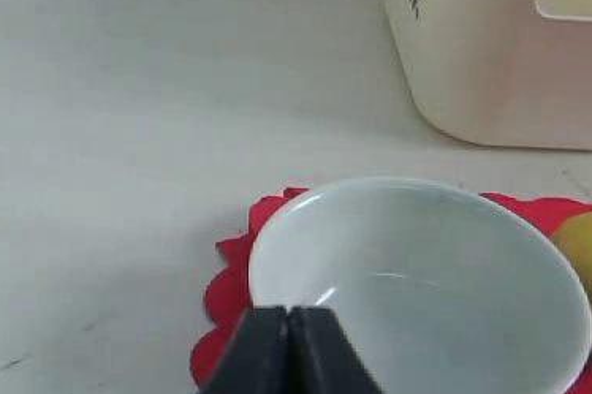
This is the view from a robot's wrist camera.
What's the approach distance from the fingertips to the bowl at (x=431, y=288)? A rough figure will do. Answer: 21 centimetres
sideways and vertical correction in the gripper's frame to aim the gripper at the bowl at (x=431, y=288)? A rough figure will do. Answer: right: 6 centimetres, down: 11 centimetres
